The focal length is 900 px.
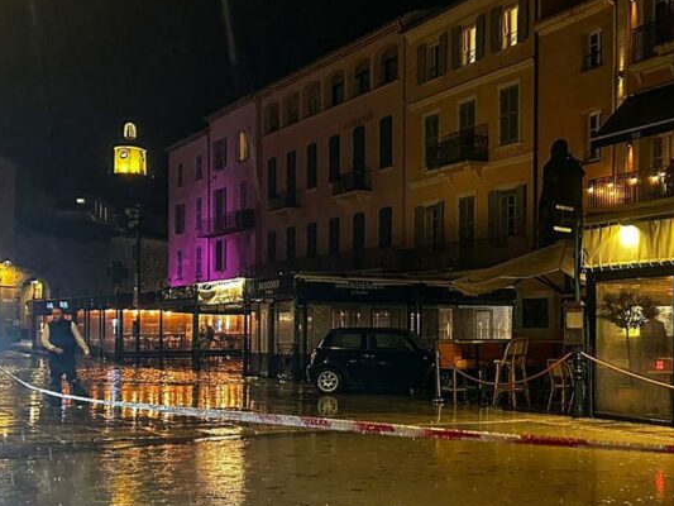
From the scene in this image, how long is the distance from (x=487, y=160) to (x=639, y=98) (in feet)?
35.2

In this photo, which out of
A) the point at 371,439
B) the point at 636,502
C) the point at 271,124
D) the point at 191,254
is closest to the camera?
the point at 636,502

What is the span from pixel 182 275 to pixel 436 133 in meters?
27.9

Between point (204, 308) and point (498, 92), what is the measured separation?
45.3 feet

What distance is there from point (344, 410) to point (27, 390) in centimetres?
933

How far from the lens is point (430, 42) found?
119 ft

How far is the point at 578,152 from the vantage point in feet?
91.4

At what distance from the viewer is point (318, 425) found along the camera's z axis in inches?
590

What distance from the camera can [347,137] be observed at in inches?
1636

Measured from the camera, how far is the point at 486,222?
3248cm

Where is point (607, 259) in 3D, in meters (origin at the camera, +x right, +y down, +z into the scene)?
(4.77, 0.12, 15.48)

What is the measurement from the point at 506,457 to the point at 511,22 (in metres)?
23.4

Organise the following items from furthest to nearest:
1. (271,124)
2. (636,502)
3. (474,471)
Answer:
1. (271,124)
2. (474,471)
3. (636,502)

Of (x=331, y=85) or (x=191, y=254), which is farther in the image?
(x=191, y=254)

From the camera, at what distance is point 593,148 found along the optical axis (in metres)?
23.3

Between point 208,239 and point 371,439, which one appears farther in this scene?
point 208,239

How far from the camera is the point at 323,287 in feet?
85.5

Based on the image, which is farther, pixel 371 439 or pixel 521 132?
pixel 521 132

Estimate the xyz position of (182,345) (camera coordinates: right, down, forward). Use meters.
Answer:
(-7.62, 4.66, 45.36)

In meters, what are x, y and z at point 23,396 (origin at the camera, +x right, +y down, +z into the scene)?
(-7.08, 3.28, 20.94)

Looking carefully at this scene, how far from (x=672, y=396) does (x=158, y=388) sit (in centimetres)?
1417

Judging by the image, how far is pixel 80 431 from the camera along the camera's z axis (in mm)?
14149

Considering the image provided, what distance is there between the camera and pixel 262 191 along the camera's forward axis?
49.1m
